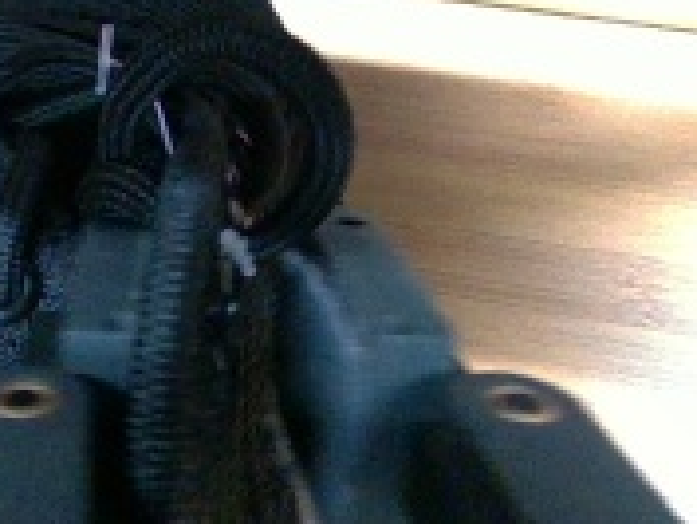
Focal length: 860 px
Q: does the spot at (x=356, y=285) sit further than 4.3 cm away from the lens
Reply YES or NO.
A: YES
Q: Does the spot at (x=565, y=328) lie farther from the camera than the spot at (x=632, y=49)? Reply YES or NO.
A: NO
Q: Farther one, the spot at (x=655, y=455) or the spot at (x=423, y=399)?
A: spot at (x=655, y=455)
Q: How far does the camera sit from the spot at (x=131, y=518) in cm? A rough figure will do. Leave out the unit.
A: 7
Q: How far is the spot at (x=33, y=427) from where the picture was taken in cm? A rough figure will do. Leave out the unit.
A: 7
